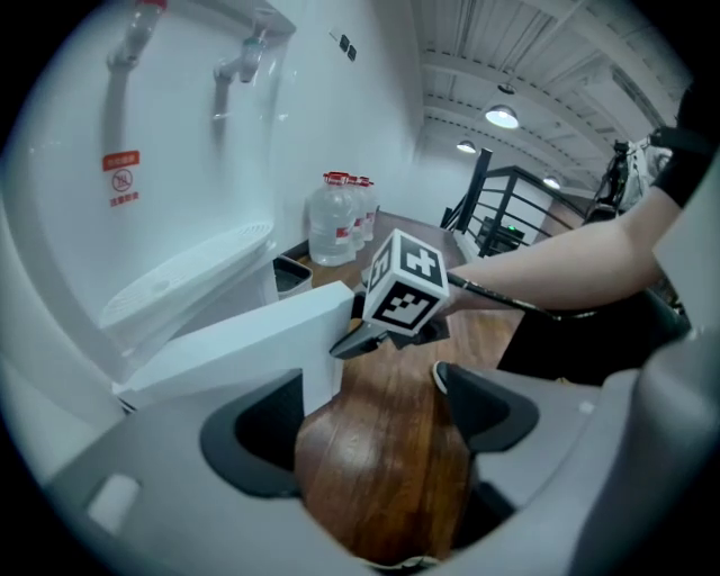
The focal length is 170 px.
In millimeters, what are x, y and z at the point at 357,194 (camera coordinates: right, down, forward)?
(-46, -526, 897)

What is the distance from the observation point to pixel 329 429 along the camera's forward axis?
0.345 metres

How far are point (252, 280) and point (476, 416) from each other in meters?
0.345

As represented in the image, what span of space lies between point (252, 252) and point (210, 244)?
0.159 ft

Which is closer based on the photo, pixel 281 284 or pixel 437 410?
pixel 437 410

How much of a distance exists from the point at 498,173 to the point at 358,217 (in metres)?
1.525

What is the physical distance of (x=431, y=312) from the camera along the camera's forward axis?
0.153 metres

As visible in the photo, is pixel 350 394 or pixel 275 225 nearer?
pixel 275 225

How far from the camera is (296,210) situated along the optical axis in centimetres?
80.1

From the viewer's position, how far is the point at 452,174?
3.480m

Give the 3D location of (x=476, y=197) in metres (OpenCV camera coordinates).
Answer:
(1.334, -1.061, 1.677)

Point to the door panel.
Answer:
(248, 336)

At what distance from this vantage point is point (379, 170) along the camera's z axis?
1701mm

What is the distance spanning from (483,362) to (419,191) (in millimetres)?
4435

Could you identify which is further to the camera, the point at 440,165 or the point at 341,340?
the point at 440,165

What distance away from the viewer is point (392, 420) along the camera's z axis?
0.387 metres

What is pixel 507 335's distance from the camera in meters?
0.739

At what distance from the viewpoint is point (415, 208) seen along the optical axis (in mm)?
4138
